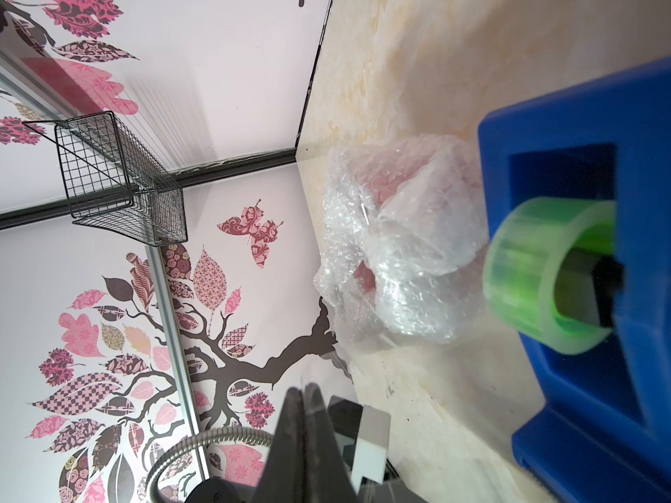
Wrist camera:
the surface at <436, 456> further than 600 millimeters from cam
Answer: No
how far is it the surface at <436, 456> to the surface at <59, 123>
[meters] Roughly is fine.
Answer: Approximately 0.69 meters
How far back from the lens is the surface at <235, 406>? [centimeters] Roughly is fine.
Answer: Approximately 75 centimeters
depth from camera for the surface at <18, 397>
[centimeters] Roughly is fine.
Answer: Approximately 62 centimeters
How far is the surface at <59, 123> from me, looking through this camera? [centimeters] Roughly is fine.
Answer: Approximately 38 centimeters
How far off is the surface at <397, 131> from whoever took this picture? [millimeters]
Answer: Approximately 289 millimeters
